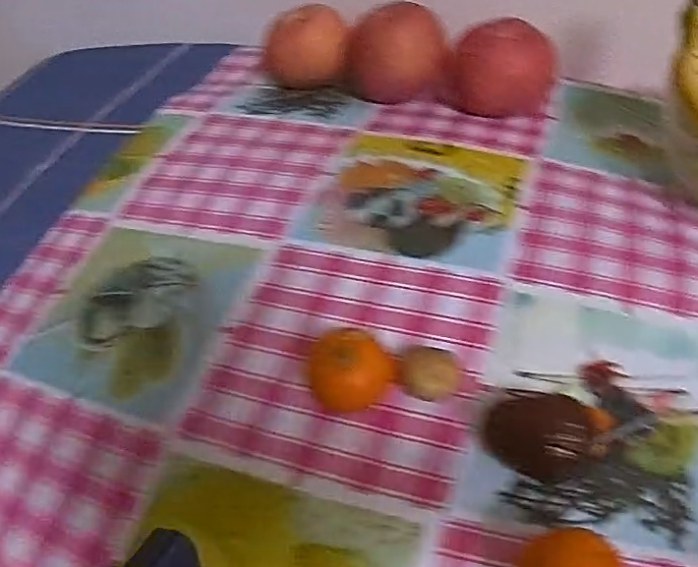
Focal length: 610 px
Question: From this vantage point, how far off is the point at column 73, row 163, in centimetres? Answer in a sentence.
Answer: The camera sees the point at column 73, row 163 at a depth of 43.7 cm.

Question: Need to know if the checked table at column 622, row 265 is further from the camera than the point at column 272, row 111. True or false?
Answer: false

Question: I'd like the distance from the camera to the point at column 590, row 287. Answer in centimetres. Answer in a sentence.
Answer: Measured from the camera, the point at column 590, row 287 is 28.6 cm away.

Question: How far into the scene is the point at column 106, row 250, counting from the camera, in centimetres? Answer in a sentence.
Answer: In this image, the depth of the point at column 106, row 250 is roughly 35.2 cm.

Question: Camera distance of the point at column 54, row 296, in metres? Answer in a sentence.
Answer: The distance between the lens and the point at column 54, row 296 is 0.331 m.

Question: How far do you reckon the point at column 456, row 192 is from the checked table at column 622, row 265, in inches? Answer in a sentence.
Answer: Taking depth into account, the point at column 456, row 192 and the checked table at column 622, row 265 are 4.2 in apart.

